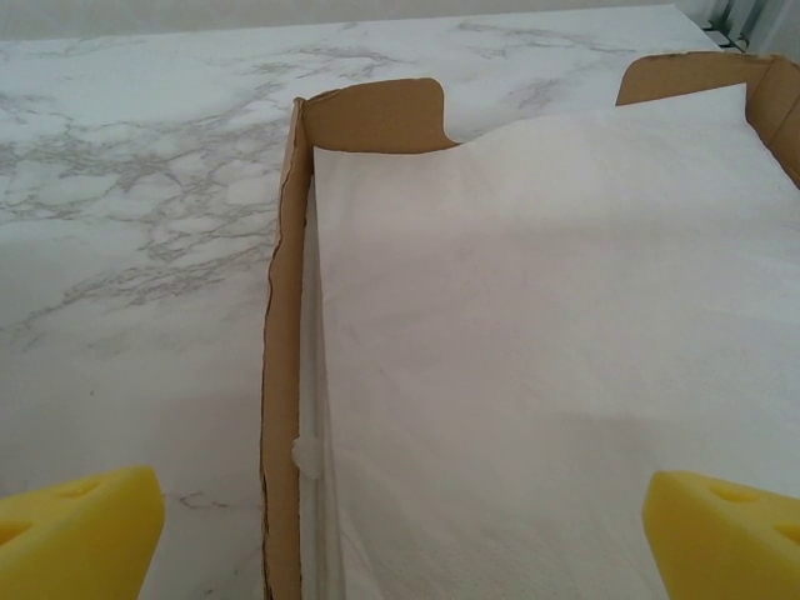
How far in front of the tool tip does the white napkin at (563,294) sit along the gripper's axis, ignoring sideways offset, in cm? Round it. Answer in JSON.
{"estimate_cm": 8}
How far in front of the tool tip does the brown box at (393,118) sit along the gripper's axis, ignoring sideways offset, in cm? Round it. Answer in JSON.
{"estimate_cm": 15}
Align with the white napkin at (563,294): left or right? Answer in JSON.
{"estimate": "right"}
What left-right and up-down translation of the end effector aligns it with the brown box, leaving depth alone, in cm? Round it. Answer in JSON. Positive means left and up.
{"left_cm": 1, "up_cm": 6}
